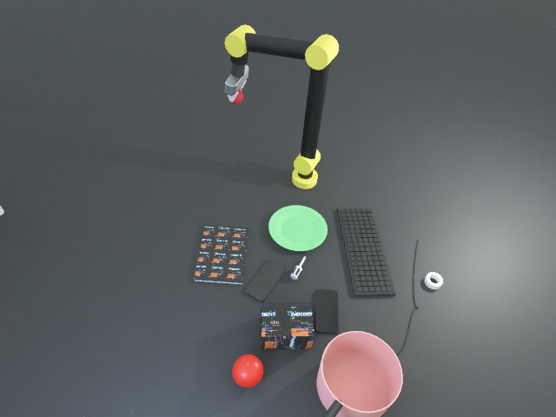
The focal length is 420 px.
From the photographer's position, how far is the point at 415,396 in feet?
3.63

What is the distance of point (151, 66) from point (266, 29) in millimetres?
733

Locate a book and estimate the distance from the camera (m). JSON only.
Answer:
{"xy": [222, 254], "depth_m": 1.359}

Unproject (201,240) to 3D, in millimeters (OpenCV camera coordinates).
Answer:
(-258, 106, 1407)

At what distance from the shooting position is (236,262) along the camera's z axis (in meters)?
1.34

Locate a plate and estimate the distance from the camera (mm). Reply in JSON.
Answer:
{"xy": [298, 228], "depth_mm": 1461}

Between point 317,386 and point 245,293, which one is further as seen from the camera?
point 245,293

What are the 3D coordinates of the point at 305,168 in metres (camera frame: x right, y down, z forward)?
(0.099, -0.143, 1.524)

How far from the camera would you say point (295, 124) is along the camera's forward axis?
1859 mm

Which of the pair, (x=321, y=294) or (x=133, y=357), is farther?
(x=321, y=294)

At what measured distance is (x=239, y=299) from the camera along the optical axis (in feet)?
4.16

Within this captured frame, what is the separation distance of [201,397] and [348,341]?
1.349ft

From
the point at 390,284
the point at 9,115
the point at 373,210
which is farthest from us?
the point at 9,115

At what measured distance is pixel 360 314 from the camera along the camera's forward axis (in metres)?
1.26

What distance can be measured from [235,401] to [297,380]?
0.17m

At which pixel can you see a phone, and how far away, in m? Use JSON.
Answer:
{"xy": [327, 312], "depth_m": 1.246}

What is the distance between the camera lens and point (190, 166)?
1.64m

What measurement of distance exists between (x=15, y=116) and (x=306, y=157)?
4.163 ft

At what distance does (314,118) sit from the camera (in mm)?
1375

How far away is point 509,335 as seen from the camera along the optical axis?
123.7 centimetres
